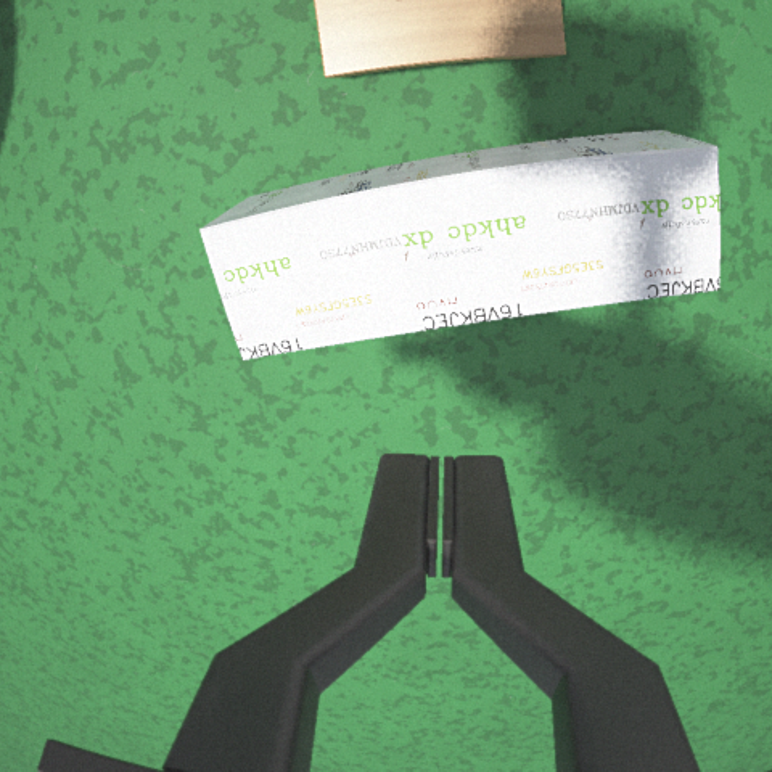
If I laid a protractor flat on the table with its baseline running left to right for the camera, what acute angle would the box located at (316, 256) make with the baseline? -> ~13°.
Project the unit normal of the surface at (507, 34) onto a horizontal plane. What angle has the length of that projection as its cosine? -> ~90°.
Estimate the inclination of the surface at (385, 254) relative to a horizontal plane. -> ~0°.
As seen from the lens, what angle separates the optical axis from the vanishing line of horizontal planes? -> ~59°.
